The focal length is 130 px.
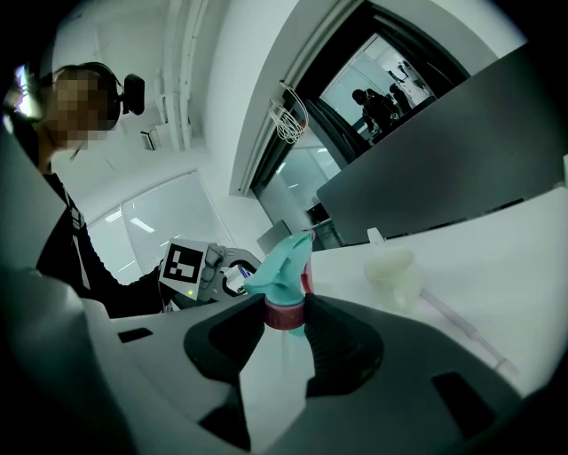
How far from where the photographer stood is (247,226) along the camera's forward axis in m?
1.78

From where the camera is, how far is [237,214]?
175.3 centimetres

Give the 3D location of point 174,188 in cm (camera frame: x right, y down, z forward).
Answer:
(-146.9, -53.9, 144.5)

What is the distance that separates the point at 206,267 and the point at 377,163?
421mm

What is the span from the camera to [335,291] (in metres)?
0.30

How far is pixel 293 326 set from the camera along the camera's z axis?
87 millimetres

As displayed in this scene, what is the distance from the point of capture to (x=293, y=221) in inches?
75.17

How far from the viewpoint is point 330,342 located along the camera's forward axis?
2.38 inches

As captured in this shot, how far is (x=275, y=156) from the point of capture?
143.7cm

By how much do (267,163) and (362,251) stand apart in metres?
1.53

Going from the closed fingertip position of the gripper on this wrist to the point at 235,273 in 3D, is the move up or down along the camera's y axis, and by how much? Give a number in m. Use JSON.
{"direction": "down", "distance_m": 0.497}

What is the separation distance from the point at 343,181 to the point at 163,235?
1.90 m

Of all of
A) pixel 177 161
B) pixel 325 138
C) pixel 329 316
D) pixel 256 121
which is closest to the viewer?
pixel 329 316

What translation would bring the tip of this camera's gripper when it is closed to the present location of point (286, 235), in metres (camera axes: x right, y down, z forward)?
(0.012, -0.019, 0.722)

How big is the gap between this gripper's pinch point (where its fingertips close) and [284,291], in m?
0.02

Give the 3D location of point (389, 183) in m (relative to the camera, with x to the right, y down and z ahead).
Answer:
(0.249, -0.111, 0.268)

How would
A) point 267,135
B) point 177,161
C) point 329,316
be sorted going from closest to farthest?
point 329,316, point 267,135, point 177,161

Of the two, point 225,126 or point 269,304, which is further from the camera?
point 225,126

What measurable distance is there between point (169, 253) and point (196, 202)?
69.41 inches

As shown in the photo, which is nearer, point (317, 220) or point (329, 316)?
point (329, 316)

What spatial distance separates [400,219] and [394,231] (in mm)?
43

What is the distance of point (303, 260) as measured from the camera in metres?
0.10

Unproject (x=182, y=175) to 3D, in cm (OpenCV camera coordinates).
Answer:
(-141.8, -74.4, 151.4)

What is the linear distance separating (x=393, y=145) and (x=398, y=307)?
312 millimetres

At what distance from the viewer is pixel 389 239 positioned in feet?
1.14

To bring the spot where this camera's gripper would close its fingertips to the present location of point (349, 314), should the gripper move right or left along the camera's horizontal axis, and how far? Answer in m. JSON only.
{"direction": "right", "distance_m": 0.040}

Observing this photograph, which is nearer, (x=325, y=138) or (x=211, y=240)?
(x=325, y=138)
